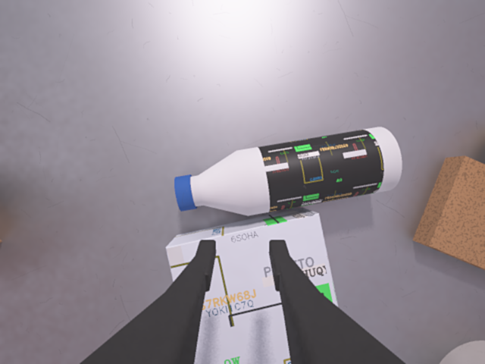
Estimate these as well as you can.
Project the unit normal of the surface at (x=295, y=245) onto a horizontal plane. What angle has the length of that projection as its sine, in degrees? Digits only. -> 0
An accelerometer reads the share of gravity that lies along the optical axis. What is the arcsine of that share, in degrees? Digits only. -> 87
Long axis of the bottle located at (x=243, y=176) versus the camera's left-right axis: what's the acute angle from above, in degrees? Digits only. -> 10
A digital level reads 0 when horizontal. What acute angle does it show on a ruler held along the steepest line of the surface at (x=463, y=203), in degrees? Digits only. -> 0
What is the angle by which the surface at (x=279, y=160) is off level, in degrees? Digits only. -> 28
